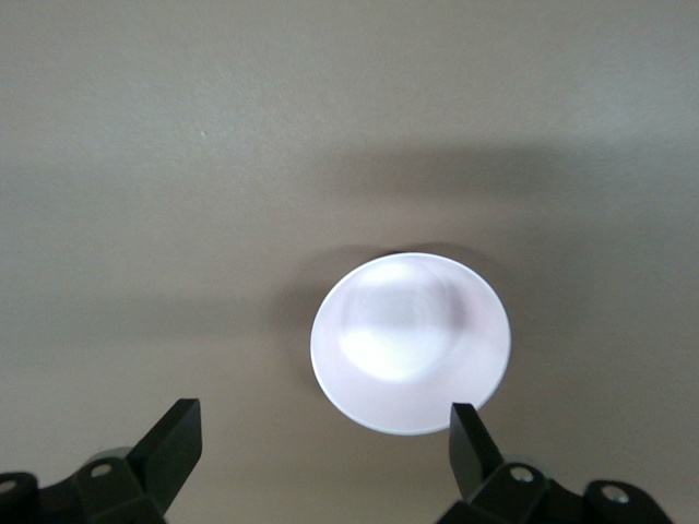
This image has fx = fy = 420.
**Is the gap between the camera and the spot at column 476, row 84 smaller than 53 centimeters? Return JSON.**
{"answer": true}

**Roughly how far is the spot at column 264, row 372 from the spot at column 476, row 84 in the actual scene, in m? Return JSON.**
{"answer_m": 0.239}

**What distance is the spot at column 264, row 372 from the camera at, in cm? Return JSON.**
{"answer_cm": 30.6}

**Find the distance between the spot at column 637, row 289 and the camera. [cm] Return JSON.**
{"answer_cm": 28.7}

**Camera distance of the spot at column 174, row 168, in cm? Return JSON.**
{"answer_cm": 27.2}

